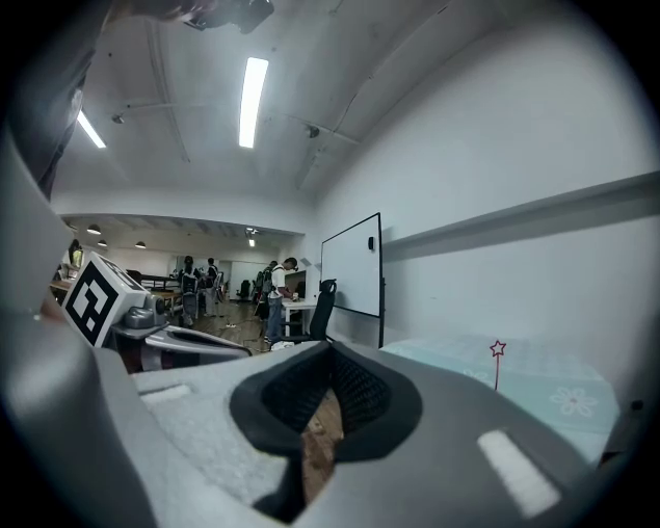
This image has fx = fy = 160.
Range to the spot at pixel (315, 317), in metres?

1.697 metres

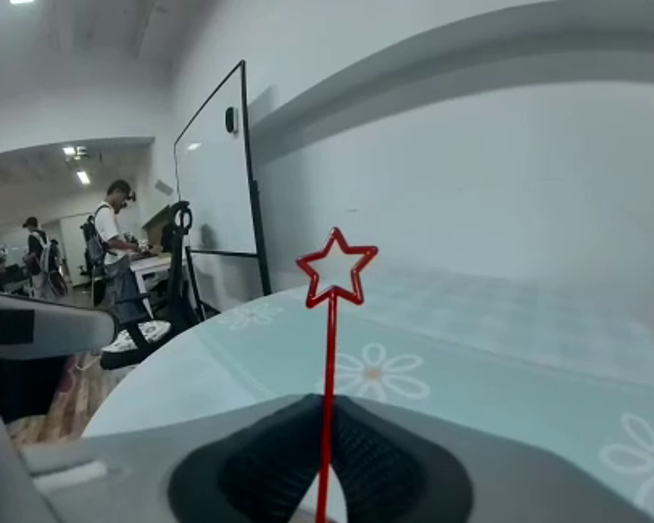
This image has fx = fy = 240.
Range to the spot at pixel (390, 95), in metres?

0.802 metres

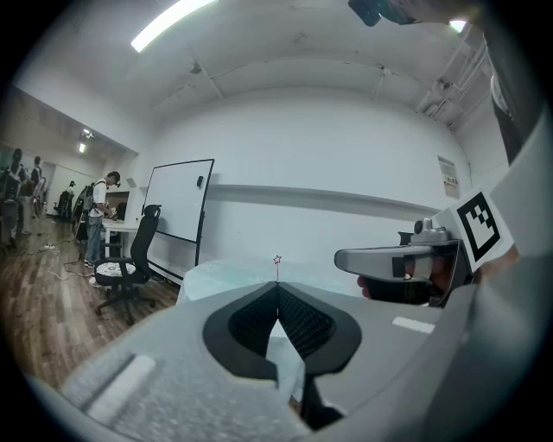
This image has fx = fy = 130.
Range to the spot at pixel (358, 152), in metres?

1.147 metres

